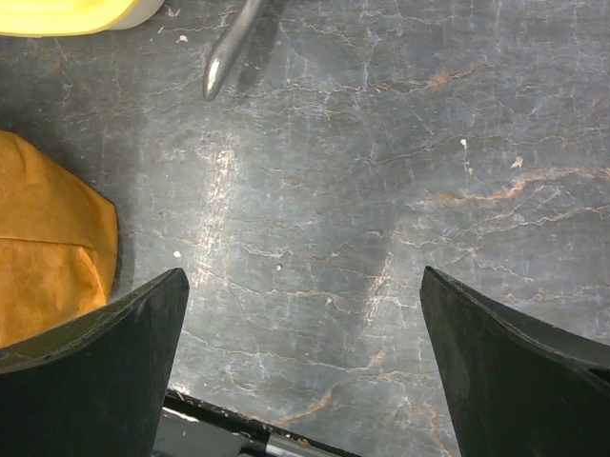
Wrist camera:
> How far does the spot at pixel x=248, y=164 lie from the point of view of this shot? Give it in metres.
0.385 m
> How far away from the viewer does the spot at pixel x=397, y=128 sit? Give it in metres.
0.357 m
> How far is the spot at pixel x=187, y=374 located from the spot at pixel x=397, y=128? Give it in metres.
0.328 m
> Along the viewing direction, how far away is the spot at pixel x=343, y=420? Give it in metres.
0.414 m
